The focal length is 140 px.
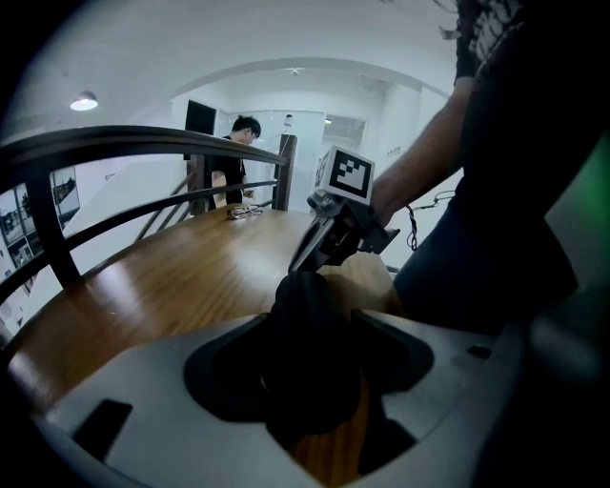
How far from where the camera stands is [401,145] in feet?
4.412

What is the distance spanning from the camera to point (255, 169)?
10.557 feet

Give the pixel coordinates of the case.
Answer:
[308, 373]

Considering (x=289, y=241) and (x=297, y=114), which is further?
(x=297, y=114)

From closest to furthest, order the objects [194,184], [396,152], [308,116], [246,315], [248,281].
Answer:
[246,315], [248,281], [396,152], [194,184], [308,116]

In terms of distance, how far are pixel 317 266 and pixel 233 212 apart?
421 millimetres

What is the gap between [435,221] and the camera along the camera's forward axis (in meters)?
1.378

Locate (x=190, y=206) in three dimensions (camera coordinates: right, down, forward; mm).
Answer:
(-1808, -557, 1817)

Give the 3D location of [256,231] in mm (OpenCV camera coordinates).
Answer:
(-143, -32, 391)

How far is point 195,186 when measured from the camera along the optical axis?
175.1cm

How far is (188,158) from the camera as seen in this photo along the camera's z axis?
2217 millimetres

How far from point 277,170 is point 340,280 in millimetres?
1294

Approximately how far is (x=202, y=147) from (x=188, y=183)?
75.74 inches

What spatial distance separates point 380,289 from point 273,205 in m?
1.356

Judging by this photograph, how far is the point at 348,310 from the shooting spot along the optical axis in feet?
0.627

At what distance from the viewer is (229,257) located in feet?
0.849

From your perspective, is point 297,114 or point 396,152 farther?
point 297,114

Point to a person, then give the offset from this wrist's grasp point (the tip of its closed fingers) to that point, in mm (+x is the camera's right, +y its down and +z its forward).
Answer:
[234,157], offset (-391, -500, 535)

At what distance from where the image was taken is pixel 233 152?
24.00 inches
